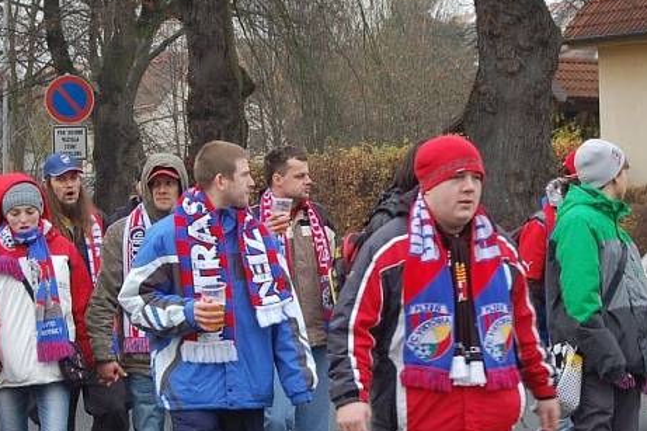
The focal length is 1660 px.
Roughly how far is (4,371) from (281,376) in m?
1.62

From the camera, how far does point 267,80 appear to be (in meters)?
23.6

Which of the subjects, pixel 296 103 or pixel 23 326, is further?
pixel 296 103

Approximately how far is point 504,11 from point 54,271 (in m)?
9.84

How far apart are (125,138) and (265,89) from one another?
4.61 metres

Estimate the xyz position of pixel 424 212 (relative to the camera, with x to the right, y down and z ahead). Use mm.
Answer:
(337, -9, 5538)

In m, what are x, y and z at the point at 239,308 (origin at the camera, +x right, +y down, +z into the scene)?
(-0.33, 0.37, 6.57)

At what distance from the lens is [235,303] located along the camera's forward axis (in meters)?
6.57

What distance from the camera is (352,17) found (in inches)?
900

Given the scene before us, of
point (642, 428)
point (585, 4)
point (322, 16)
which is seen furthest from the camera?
point (585, 4)

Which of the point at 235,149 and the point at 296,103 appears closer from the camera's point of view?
the point at 235,149

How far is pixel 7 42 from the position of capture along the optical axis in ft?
111

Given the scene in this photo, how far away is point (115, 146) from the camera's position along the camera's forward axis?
90.4 feet

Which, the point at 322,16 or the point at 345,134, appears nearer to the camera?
the point at 322,16

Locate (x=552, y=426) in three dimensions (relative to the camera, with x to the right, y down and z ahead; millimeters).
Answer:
(798, 734, 5768)

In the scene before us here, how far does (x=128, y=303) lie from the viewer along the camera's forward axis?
657 centimetres

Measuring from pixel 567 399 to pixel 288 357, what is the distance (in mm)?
1278

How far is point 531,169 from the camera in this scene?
1727 centimetres

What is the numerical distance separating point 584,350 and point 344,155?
21988 mm

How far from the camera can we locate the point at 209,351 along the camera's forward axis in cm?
647

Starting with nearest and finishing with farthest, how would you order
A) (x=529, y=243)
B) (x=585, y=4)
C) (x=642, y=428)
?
(x=529, y=243)
(x=642, y=428)
(x=585, y=4)

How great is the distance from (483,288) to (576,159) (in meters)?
1.88

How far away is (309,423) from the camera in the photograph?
8.56 meters
